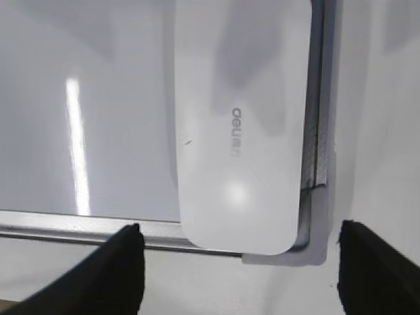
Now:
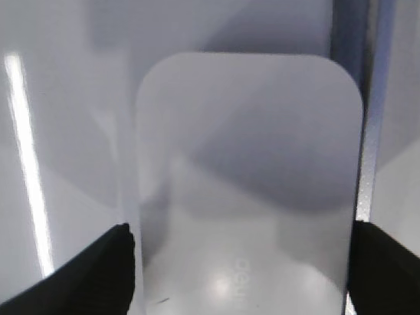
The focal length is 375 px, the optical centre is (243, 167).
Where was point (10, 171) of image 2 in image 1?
[92, 87]
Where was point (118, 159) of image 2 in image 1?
[163, 77]
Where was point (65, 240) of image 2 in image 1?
[124, 138]
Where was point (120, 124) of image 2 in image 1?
[166, 52]
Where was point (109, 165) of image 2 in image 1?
[157, 82]
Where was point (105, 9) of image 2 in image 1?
out of view
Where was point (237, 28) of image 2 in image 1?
out of view
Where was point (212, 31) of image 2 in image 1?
out of view
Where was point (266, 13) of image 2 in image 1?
out of view
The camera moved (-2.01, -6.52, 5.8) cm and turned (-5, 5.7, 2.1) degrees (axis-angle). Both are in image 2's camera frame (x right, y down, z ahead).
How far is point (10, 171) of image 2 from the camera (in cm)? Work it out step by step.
In image 1: (92, 87)
Lens distortion: small
Corrected for the turn = (92, 87) rotated by (5, -5.7, -2.1) degrees = (39, 54)
Disparity in y = 54 - 171 = -117 px
Pixels from centre = 54 - 167 = -113 px
Depth = (focal length · move down - pixels from centre · move ahead) / disparity = (375 · (-6.52) - (-113) · 5.8) / (-117) = (-2445 - (-655.4)) / (-117) = -1789.6 / (-117) = 15.3 cm
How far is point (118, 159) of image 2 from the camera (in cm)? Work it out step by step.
In image 1: (163, 77)
Lens distortion: small
Corrected for the turn = (163, 77) rotated by (5, -5.7, -2.1) degrees = (116, 42)
Disparity in y = 42 - 159 = -117 px
Pixels from centre = 42 - 167 = -125 px
Depth = (focal length · move down - pixels from centre · move ahead) / disparity = (375 · (-6.52) - (-125) · 5.8) / (-117) = (-2445 - (-725)) / (-117) = -1720 / (-117) = 14.7 cm
